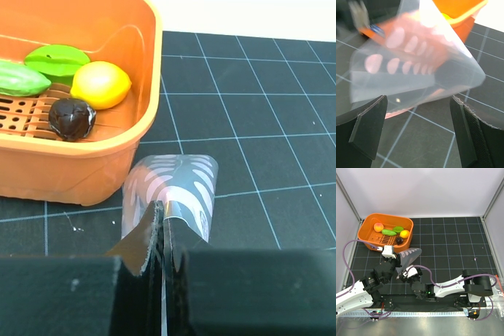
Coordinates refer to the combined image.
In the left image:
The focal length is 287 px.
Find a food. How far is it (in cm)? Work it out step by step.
Location: (103, 84)
Edges: (77, 71), (124, 98)
Apparent span = √((124 − 77)² + (98 − 71)²) = 54 px
Actual span ≈ 7.6 cm
Depth = focal length × actual span / apparent span = 287 × 7.6 / 54 = 40.4 cm
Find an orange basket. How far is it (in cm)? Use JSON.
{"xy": [45, 171], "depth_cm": 27.9}
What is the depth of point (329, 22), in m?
0.728
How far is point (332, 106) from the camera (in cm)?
62.0
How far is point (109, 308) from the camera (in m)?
0.032
